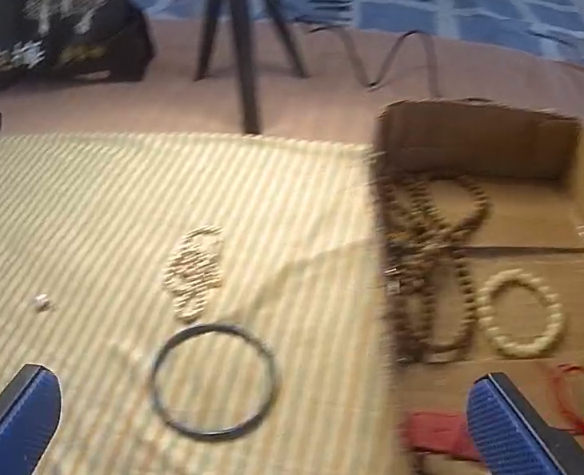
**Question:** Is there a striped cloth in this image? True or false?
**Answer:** true

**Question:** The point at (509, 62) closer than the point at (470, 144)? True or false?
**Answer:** false

